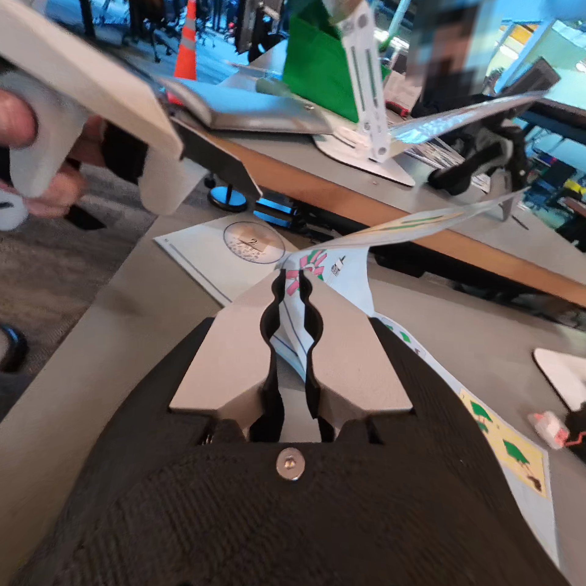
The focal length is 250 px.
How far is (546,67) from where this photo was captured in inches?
38.55

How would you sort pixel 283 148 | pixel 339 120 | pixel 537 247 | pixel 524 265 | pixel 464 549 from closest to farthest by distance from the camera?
pixel 464 549 < pixel 283 148 < pixel 524 265 < pixel 537 247 < pixel 339 120

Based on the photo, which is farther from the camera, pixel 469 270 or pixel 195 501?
pixel 469 270

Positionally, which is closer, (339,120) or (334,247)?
(334,247)

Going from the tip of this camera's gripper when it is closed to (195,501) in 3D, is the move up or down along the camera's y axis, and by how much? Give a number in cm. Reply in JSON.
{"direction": "down", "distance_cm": 5.2}

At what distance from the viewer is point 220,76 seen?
3344 mm

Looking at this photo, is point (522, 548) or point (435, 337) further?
point (435, 337)

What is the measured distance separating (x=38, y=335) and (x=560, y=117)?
9.677 feet

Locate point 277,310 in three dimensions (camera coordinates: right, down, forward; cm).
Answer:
(-0.7, 0.8, 11.1)

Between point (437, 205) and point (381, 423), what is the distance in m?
0.372

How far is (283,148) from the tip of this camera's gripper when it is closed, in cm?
18.9

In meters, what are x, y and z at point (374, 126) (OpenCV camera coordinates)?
(0.106, -0.219, 0.323)

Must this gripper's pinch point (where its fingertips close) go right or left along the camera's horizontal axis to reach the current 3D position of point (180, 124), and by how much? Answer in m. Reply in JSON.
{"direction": "left", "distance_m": 0.062}

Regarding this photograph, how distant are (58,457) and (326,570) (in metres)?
0.147

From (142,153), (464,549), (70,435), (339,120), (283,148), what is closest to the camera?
(464,549)

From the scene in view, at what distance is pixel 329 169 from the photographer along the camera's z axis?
0.281m

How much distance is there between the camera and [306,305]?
0.345 ft

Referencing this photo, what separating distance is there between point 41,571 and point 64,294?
1061 mm

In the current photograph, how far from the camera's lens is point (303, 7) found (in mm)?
446

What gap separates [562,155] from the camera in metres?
3.390

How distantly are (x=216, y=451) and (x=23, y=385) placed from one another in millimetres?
795

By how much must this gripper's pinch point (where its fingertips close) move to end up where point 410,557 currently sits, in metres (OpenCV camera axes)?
(0.019, 0.055, -0.114)

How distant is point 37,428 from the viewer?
122 millimetres

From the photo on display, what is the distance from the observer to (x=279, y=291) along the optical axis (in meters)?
0.121

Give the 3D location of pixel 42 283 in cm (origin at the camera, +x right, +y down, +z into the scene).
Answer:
(-83.5, -3.3, 81.9)

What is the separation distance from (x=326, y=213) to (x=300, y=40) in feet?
1.313

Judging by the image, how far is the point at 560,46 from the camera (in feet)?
12.998
